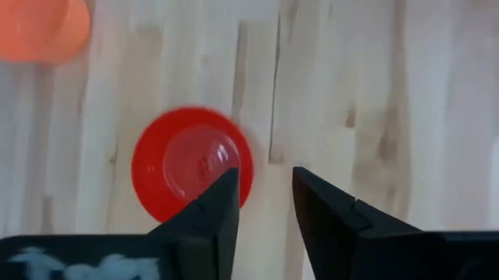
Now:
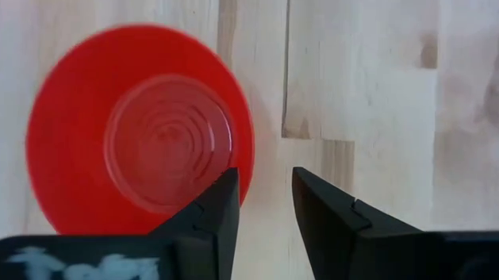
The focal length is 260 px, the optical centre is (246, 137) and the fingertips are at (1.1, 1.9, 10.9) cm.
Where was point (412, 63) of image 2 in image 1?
[342, 124]
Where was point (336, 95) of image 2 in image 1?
[300, 140]
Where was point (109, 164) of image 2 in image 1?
[165, 176]
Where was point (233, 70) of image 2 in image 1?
[240, 124]
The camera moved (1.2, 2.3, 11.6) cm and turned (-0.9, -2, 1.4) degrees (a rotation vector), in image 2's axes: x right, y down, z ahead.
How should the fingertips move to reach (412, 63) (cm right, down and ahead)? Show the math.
Match in image 1: (342, 124)
Lens distortion: small
With the camera's turn undone = (342, 124) rotated by (0.9, 2, -1.4) degrees = (352, 117)
Parallax in x = 352 − 412 = -60 px
Pixels from centre = 352 − 246 = 106 px
Depth = (focal length × move right − pixels from centre × move ahead) ÷ parallax = (260 × 1.2 − 106 × 11.6) ÷ (-60) = (312 − 1229.6) ÷ (-60) = -917.6 ÷ (-60) = 15.3 cm
Right of the camera = (x − centre x) × depth ÷ focal length = (412 − 246) × 15.3 ÷ 260 = 9.8 cm
Down from the camera = (y − centre y) × depth ÷ focal length = (63 − 137) × 15.3 ÷ 260 = -4.4 cm
Offset = (right, down, depth) − fingertips = (9.8, -4.4, 15.3) − (1.1, 1.9, 10.9) = (8.7, -6.3, 4.4) cm
Between the fingers? no
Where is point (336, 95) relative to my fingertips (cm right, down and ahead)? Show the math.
Match in image 1: (300, 140)
Lens distortion: small
With the camera's turn undone = (300, 140) rotated by (0.9, 2, -1.4) degrees = (310, 134)
Parallax in y = 134 − 95 = 39 px
Pixels from centre = 134 − 137 = -3 px
Depth = (focal length × move down − pixels from centre × move ahead) ÷ parallax = (260 × 2.3 − (-3) × 11.6) ÷ 39 = (598 − (-34.8)) ÷ 39 = 632.8 ÷ 39 = 16.2 cm
Right of the camera = (x − centre x) × depth ÷ focal length = (336 − 246) × 16.2 ÷ 260 = 5.6 cm
Down from the camera = (y − centre y) × depth ÷ focal length = (95 − 137) × 16.2 ÷ 260 = -2.6 cm
Offset = (right, down, depth) − fingertips = (5.6, -2.6, 16.2) − (1.1, 1.9, 10.9) = (4.5, -4.5, 5.3) cm
Between the fingers? no
